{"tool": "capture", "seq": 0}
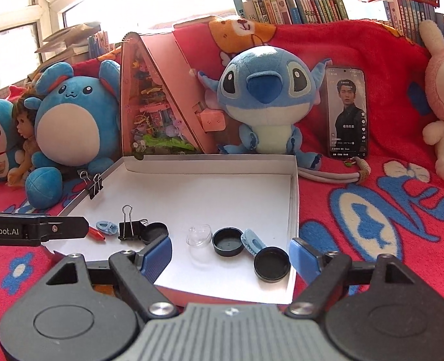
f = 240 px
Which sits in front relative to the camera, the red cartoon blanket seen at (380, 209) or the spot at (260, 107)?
the red cartoon blanket seen at (380, 209)

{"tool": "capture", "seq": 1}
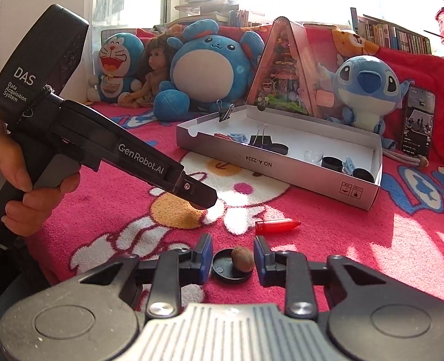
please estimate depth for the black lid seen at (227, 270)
0.180 meters

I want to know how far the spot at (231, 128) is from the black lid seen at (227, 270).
0.339 meters

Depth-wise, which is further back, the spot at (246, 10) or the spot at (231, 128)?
the spot at (246, 10)

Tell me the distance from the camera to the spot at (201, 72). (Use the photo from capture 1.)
0.515 meters

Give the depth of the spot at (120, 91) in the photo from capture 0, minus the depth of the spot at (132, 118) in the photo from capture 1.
-0.170 meters

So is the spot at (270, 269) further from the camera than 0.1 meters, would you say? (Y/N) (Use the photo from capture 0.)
Y

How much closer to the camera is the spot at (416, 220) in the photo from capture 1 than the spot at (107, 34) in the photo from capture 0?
0.207 meters

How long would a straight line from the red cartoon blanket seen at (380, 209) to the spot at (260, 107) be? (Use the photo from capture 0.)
0.211 meters

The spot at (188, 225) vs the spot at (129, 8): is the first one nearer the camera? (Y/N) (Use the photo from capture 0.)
Y

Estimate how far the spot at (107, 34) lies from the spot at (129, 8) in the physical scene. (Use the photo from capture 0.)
0.278 meters

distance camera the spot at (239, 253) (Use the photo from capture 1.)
0.180 meters

